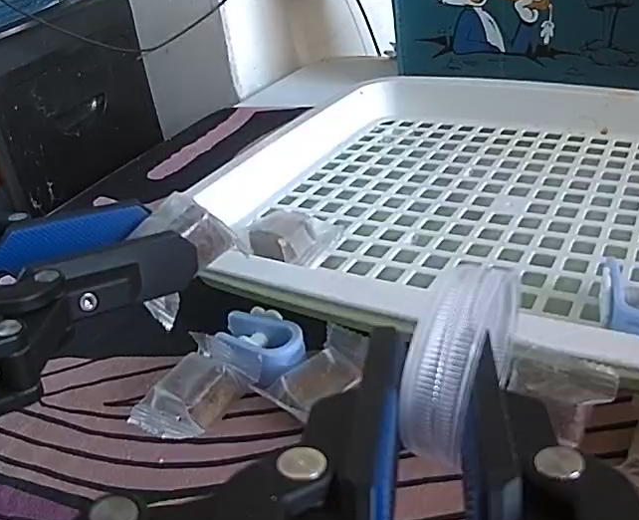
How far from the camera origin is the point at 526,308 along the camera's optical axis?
0.24 meters

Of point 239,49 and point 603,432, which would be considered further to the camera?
point 239,49

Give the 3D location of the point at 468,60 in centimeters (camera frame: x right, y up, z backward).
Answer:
(12.9, 17.6, -50.8)

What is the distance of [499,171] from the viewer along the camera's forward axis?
347mm

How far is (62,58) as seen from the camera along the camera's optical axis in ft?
1.68

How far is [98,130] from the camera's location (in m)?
0.56

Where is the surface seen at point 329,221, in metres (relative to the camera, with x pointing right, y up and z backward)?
(0.006, 0.021, -0.331)

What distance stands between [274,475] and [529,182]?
0.29 m

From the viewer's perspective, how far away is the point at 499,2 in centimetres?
47.2

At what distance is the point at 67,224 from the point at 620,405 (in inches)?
7.96

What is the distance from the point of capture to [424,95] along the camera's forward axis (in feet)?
1.42

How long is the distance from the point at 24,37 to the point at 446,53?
0.38 metres

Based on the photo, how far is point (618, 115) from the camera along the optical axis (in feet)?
1.16

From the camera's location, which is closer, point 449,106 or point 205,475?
point 205,475

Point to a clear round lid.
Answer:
(448, 371)

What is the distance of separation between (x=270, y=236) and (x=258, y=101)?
32.1 cm

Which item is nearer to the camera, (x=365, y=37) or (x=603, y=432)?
(x=603, y=432)

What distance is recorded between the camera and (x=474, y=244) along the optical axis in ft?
0.94
